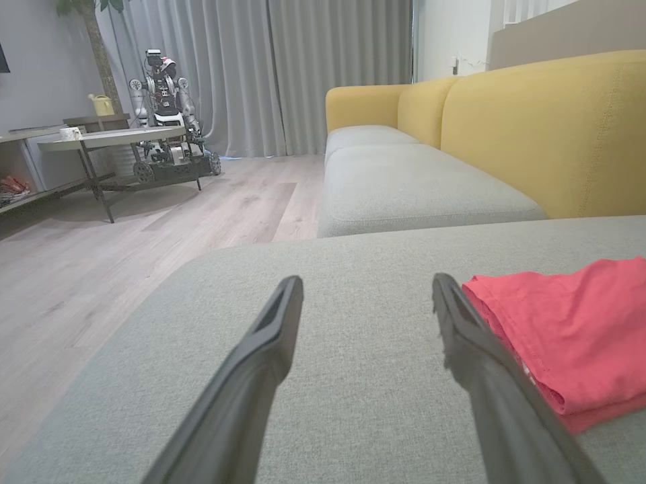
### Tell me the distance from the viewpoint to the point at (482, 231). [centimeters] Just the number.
51.4

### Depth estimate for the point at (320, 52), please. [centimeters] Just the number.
349.5

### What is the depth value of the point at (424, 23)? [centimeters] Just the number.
290.0

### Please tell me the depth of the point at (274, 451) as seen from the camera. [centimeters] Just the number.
23.2

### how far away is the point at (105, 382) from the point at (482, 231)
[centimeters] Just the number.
52.5

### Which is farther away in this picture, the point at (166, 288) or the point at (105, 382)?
point at (166, 288)

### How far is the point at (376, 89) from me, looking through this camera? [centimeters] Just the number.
281.5

